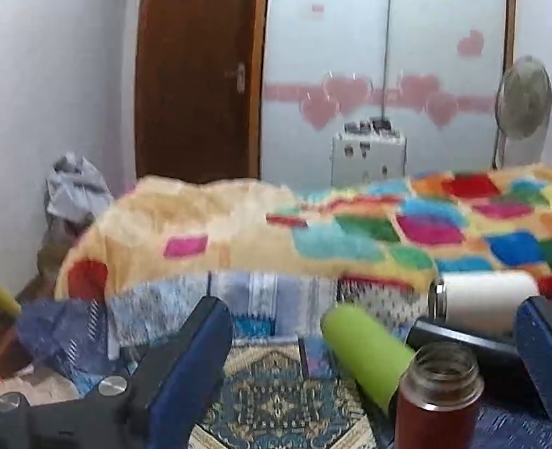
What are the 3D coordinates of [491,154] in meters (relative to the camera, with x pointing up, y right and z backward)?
(0.427, 1.310, -2.254)

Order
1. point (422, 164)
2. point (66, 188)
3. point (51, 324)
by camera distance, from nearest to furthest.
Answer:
point (51, 324), point (66, 188), point (422, 164)

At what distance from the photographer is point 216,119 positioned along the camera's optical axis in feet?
9.16

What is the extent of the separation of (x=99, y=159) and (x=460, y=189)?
2.11 m

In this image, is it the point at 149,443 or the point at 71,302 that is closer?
the point at 149,443

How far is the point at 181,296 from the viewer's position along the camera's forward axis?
0.70 meters

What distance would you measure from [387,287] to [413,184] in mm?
638

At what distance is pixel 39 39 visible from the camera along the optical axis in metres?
1.51

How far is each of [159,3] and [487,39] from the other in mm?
2214

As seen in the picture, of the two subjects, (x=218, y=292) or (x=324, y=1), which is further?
(x=324, y=1)

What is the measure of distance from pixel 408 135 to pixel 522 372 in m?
2.08

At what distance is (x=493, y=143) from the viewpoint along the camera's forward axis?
2238mm

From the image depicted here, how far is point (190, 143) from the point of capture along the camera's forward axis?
9.356ft

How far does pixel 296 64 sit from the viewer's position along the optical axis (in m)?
2.15

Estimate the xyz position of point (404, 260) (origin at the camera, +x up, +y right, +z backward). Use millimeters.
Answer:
(-74, 259, -809)

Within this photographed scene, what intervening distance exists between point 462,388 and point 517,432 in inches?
6.28

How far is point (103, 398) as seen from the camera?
0.08m

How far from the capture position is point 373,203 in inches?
42.47

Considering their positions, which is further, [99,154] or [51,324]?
[99,154]

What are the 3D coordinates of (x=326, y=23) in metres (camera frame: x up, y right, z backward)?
(1.094, 0.237, -2.067)

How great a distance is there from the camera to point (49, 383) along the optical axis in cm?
53.7

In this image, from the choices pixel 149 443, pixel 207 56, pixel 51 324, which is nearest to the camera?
pixel 149 443

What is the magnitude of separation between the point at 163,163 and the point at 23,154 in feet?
4.64
